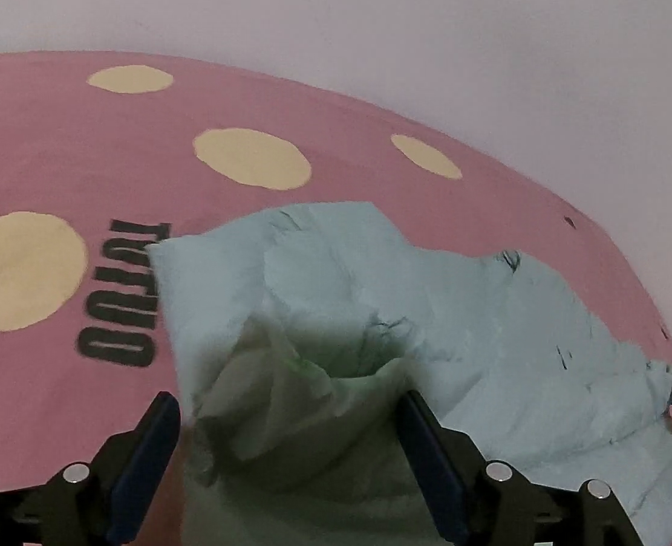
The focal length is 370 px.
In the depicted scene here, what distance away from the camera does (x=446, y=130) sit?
25.13 inches

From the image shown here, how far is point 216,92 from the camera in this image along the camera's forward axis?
400 mm

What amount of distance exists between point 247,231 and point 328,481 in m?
0.145

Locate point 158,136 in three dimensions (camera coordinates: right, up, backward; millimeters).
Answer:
(-153, 126, -293)

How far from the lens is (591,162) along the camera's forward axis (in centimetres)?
70.7

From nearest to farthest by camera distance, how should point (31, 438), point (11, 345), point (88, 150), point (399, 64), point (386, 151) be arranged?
point (31, 438) < point (11, 345) < point (88, 150) < point (386, 151) < point (399, 64)

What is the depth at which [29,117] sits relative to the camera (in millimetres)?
252

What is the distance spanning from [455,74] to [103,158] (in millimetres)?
567

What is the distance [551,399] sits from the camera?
0.750 feet

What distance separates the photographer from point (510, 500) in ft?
0.207

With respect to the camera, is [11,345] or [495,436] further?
[495,436]

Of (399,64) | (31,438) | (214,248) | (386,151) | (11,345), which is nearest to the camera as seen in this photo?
(31,438)

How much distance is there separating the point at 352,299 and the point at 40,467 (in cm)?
17.6

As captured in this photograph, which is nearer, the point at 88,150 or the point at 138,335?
the point at 138,335

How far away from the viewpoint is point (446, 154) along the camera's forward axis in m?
0.539

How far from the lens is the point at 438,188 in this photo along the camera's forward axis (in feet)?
1.410

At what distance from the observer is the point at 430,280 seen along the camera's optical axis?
9.93 inches

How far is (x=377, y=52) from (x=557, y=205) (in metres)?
0.477

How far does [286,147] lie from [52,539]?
1.171 feet

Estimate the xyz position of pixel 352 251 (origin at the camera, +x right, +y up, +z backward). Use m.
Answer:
(0.011, 0.013, -0.238)

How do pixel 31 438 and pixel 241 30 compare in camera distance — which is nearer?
pixel 31 438

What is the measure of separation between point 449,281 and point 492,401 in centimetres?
9.2

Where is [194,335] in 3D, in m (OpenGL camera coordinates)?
(-0.062, -0.027, -0.155)
